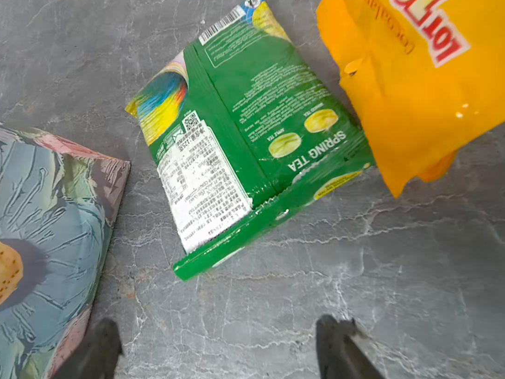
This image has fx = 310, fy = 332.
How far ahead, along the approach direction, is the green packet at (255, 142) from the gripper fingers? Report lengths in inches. 4.2 inches
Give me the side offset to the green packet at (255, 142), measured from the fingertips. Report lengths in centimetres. Right by 2.7 centimetres
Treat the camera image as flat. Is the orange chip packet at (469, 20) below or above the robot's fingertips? Above
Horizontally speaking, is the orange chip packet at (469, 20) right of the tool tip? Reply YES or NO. YES
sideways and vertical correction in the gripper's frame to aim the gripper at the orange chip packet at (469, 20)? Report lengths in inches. Right by 3.3 inches and up by 3.1 inches
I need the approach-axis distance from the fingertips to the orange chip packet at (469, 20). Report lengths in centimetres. 4.8 centimetres
